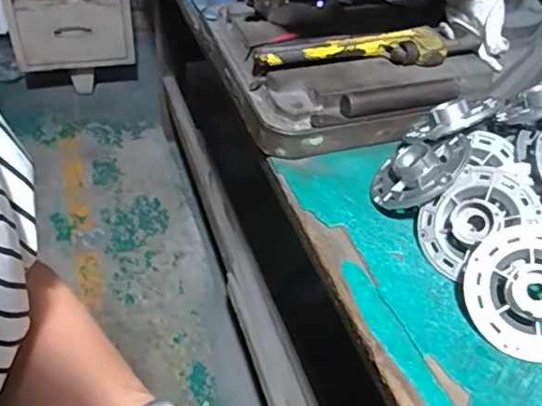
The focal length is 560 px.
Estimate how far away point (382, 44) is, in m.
0.678
